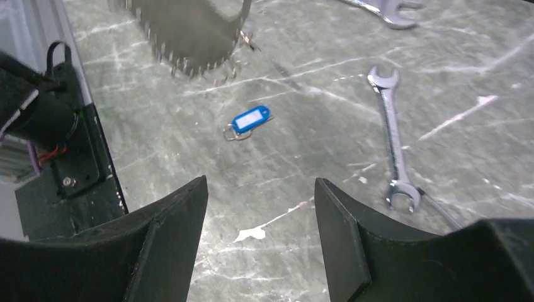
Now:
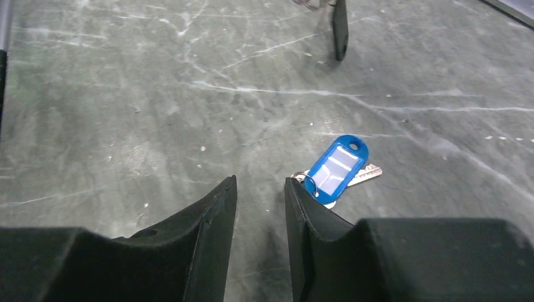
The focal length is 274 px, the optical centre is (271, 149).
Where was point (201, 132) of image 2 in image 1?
[194, 116]
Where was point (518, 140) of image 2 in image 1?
[351, 77]
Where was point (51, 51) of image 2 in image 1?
[113, 96]
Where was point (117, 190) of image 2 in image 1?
[164, 151]
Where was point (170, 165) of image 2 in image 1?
[183, 135]
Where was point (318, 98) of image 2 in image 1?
[247, 83]
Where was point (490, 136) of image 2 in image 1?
[336, 79]
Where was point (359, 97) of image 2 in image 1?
[267, 77]
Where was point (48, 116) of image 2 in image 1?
[123, 127]
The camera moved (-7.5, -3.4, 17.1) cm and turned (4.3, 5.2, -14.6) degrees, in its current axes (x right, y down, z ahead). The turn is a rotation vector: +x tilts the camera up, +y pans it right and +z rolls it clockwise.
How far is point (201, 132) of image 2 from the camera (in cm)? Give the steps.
In image 1: (194, 116)
Lens distortion: small
Corrected for the turn = (194, 116) rotated by (-4.3, -5.2, 14.6) degrees = (176, 114)
Parallax in x = 176 - 201 = -25 px
Pixels from centre = 176 - 271 = -95 px
Depth = (focal length × move right - pixels from centre × move ahead) / parallax = (274 × (-7.5) - (-95) × 17.1) / (-25) = (-2055 - (-1624.5)) / (-25) = -430.5 / (-25) = 17.2 cm
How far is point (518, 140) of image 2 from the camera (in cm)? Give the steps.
In image 1: (351, 77)
Lens distortion: small
Corrected for the turn = (351, 77) rotated by (-4.3, -5.2, 14.6) degrees = (336, 118)
Parallax in x = 336 - 518 = -182 px
Pixels from centre = 336 - 271 = 65 px
Depth = (focal length × move right - pixels from centre × move ahead) / parallax = (274 × (-7.5) - 65 × 17.1) / (-182) = (-2055 - 1111.5) / (-182) = -3166.5 / (-182) = 17.4 cm
